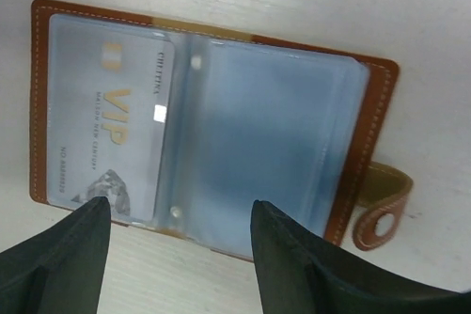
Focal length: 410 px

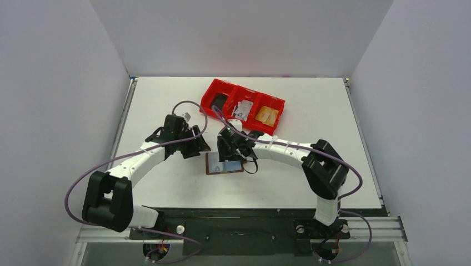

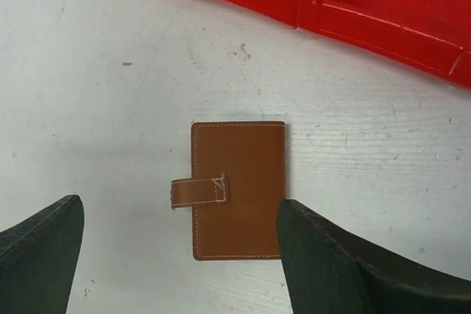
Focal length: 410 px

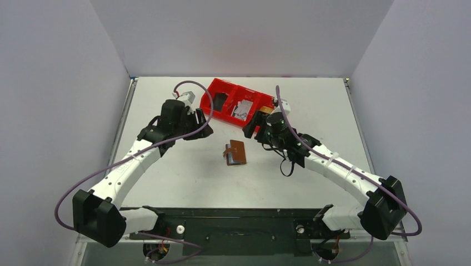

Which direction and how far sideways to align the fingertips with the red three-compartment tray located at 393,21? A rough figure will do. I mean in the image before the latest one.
13 cm right
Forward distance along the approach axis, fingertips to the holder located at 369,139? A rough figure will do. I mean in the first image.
3 cm
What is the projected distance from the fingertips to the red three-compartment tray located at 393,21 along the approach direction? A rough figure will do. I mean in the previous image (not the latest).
14 cm
